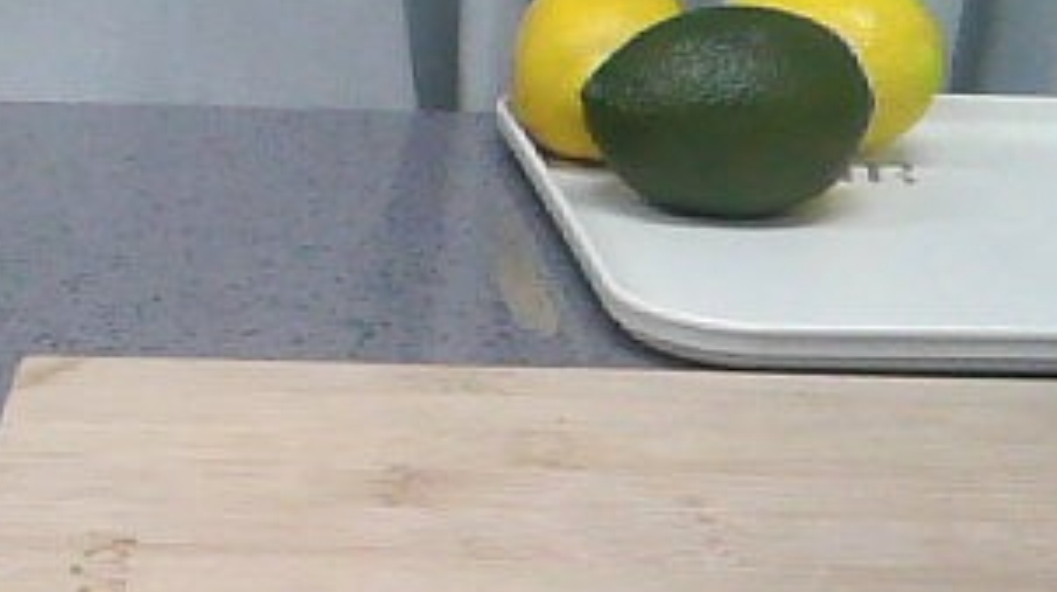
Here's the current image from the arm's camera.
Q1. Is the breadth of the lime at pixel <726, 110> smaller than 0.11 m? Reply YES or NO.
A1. YES

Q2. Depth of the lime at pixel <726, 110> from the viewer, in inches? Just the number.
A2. 20

